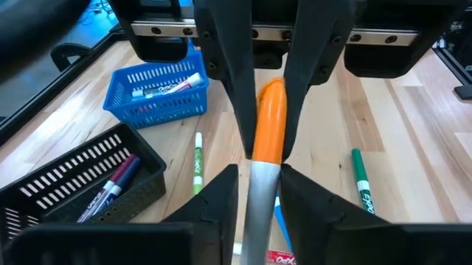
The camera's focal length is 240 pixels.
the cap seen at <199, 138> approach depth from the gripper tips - 21.6 cm
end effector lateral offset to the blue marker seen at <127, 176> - left by 15.0 cm
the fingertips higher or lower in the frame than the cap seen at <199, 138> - lower
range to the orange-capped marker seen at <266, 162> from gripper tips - 1.3 cm
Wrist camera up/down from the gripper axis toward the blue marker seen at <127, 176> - down
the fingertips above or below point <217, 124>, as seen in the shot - below
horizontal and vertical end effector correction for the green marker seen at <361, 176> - right by 12.6 cm, down by 7.6 cm
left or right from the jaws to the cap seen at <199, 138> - left
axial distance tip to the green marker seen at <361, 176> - 13.4 cm
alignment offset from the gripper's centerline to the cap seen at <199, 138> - left by 6.4 cm, down by 6.4 cm
